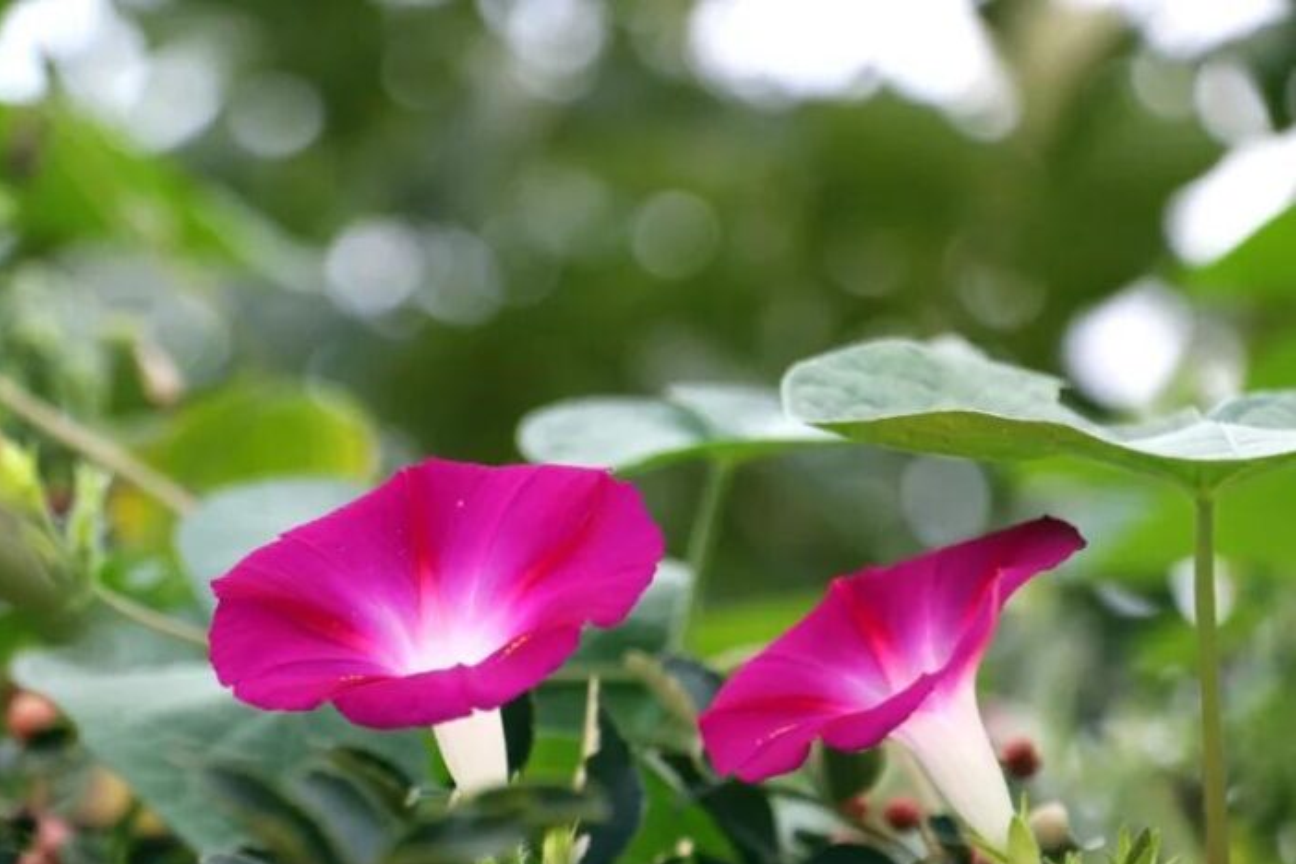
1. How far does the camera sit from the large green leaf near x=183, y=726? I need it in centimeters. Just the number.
52.4
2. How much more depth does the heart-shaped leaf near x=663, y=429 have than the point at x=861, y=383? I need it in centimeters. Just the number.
8.3
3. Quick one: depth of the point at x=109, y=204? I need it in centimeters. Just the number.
80.7
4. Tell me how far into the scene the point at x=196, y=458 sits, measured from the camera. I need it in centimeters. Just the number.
70.2
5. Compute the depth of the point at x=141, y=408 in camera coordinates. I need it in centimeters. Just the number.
74.0
